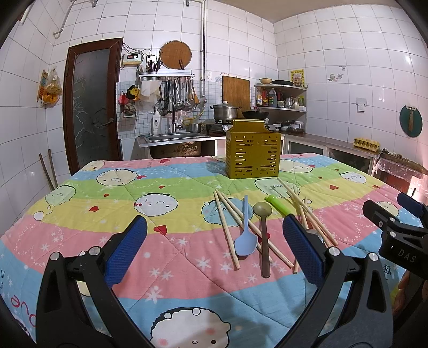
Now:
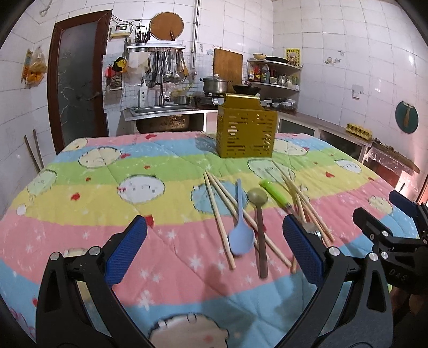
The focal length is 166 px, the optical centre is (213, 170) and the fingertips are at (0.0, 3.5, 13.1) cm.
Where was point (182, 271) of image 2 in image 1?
[190, 271]
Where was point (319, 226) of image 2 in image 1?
[321, 232]
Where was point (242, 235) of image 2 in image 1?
[247, 241]
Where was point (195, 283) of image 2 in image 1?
[202, 281]
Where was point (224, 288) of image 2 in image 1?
[228, 286]
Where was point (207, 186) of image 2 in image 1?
[216, 202]
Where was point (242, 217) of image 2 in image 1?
[247, 226]
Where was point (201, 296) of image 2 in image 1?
[206, 292]
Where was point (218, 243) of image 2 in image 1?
[225, 248]
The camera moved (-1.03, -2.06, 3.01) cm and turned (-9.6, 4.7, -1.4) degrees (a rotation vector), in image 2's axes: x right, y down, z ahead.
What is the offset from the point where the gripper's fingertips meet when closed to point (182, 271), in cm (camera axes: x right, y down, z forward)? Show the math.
Same point in image 1: (190, 271)
Lens distortion: significant, but it mostly cancels in the depth
With the camera's turn undone = (190, 271) rotated by (9.6, -4.7, 1.4) degrees = (176, 237)
Disparity in y = 237 - 271 = -34 px
Pixels from centre = 237 - 170 = 67 px
Depth = (focal length * move down - pixels from centre * move ahead) / disparity = (166 * (-2.06) - 67 * 3.01) / (-34) = (-341.96 - 201.67) / (-34) = -543.63 / (-34) = 16.0 cm
Right of the camera: about -3.6 cm
Down from the camera: about 11.4 cm
From the fingertips = (right, down, depth) - fingertips = (-3.6, 11.4, 16.0) - (0.0, 3.5, 13.1) = (-3.6, 7.9, 2.9) cm
Between the fingers? no
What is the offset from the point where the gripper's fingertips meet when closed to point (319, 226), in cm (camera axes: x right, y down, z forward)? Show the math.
Same point in image 1: (321, 232)
Lens distortion: too large to triangulate
Depth: about 20.2 cm
Right of the camera: about 15.8 cm
Down from the camera: about 8.3 cm
From the fingertips = (right, down, depth) - fingertips = (15.8, 8.3, 20.2) - (0.0, 3.5, 13.1) = (15.8, 4.8, 7.1) cm
Between the fingers? no
